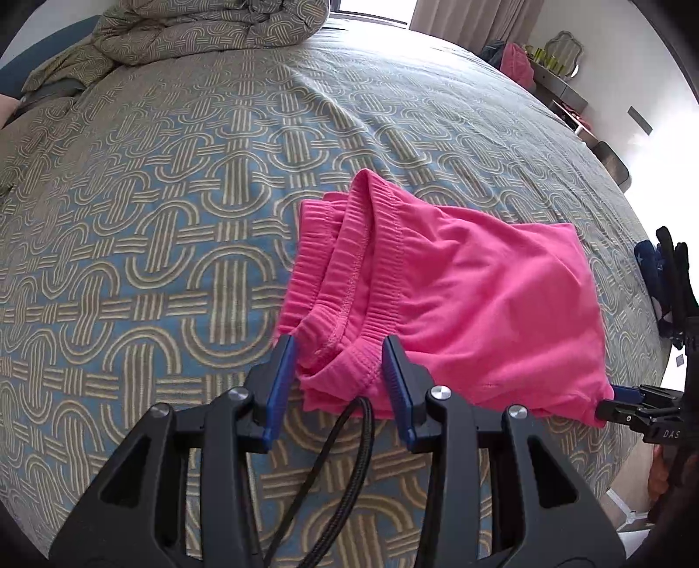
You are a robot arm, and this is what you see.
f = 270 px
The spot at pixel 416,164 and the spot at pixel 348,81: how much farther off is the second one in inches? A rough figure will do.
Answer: 4 in
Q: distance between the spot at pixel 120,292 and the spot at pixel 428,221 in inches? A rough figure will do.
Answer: 9 in
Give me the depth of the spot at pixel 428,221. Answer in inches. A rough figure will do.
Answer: 7 in
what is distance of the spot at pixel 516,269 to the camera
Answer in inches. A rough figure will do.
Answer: 6 in
